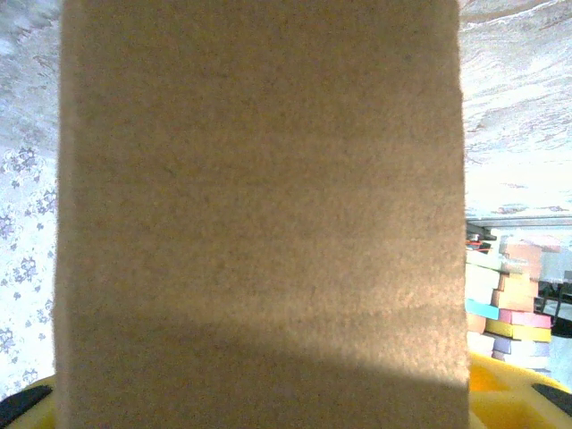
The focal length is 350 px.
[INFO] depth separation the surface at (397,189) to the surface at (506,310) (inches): 30.9
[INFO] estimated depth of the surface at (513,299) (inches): 33.9
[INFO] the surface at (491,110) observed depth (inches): 6.8
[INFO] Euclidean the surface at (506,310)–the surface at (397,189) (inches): 38.1
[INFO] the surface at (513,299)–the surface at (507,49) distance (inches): 36.1
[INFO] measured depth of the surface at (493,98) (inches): 6.4
